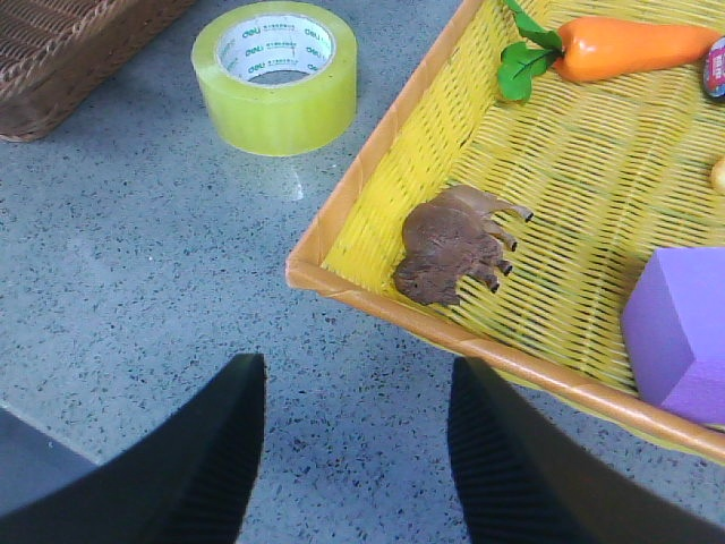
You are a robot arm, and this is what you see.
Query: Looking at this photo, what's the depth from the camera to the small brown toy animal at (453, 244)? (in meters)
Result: It's roughly 0.289 meters from the lens.
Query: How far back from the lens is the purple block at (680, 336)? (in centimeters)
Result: The purple block at (680, 336) sits about 23.4 centimeters away.
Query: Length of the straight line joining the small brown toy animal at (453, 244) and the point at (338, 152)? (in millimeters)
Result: I'd say 137 millimeters.
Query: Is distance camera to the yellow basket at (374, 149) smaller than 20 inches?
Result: Yep
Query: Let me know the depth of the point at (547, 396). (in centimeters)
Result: 28.6 centimeters.
